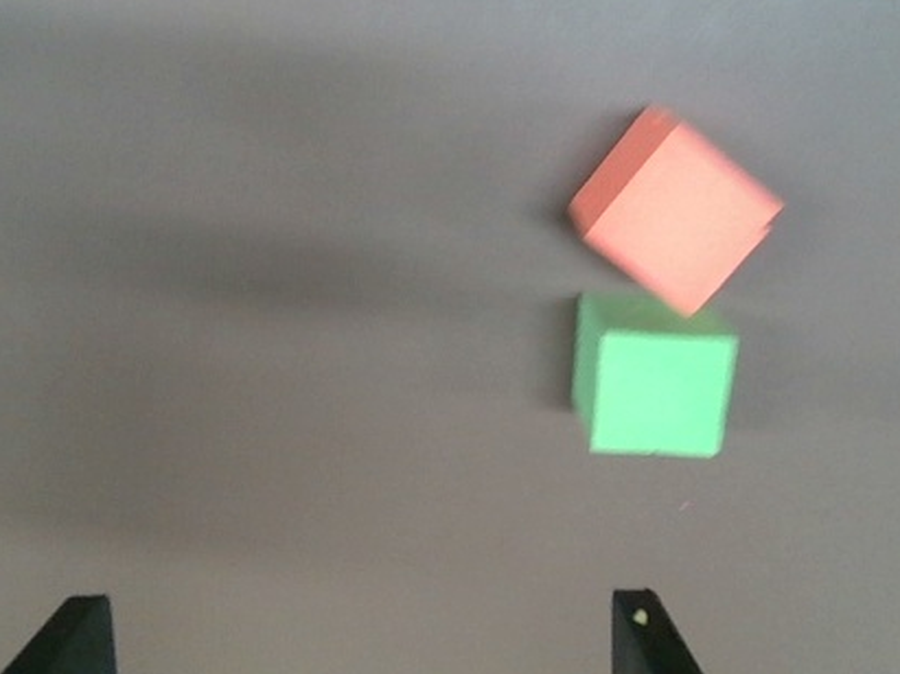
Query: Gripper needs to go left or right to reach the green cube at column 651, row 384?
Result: right
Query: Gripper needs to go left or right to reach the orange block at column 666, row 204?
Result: right
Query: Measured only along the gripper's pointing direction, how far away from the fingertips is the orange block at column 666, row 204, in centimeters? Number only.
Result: 19.3
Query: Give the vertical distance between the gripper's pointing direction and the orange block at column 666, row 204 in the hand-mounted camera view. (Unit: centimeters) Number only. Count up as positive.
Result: 7.5
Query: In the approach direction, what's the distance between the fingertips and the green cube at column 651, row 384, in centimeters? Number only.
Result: 21.2
